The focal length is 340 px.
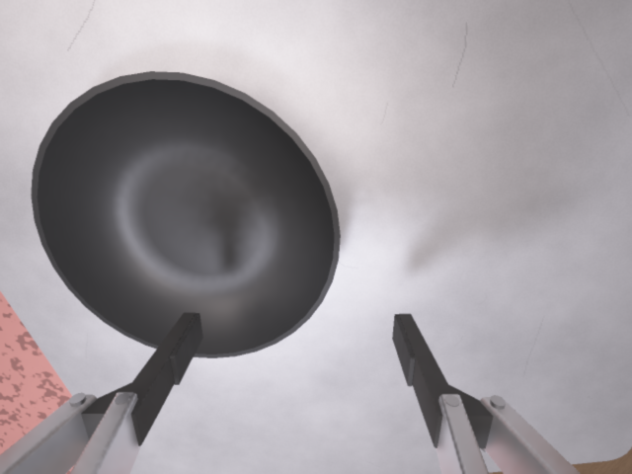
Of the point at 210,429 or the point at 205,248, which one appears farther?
the point at 210,429

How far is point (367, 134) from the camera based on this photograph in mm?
176

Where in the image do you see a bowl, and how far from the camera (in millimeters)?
(186, 212), 193 millimeters

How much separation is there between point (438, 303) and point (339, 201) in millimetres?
92

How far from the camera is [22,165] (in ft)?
0.621

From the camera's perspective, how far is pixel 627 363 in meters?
0.229

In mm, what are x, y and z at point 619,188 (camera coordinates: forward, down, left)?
(182, -26, -161)

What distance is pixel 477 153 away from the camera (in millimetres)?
178

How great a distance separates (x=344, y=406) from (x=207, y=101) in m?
0.222

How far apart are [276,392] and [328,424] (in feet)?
0.163

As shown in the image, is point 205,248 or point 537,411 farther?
point 537,411

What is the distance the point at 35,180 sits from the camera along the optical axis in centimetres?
16.4

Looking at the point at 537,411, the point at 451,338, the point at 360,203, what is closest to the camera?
the point at 360,203

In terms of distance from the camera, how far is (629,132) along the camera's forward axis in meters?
0.171

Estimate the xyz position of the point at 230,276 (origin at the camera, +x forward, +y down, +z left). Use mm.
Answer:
(208, 24, 52)

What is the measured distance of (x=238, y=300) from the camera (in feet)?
0.691

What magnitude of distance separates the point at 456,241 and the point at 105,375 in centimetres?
26.0

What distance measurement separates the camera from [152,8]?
0.516 ft
